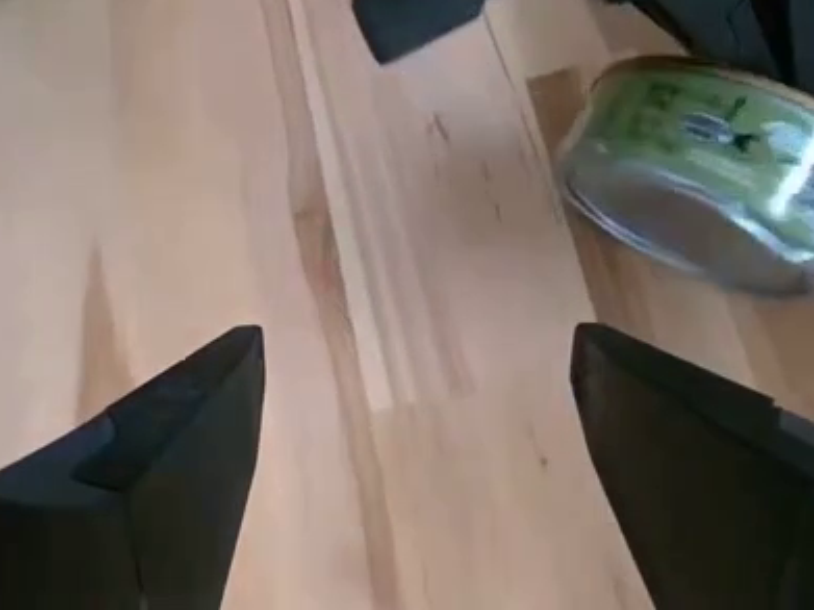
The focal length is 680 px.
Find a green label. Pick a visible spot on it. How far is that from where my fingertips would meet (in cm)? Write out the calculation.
Where the fingertips would meet: pixel (430, 350), depth ≈ 10.9 cm
Green label: pixel (692, 123), depth ≈ 16.9 cm
Ahead = object depth - fingertip depth = 16.9 - 10.9 = 6.0 cm
Right of the fingertips ≈ 7.2 cm
Down from the fingertips ≈ -4.7 cm
Total distance = sqrt(ahead^2 + right^2 + down^2) = sqrt(6.0^2 + 7.2^2 + (-4.7)^2) = 10.5 cm
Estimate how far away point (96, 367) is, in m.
0.279
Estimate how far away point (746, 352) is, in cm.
22.9
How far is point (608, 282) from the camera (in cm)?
24.4
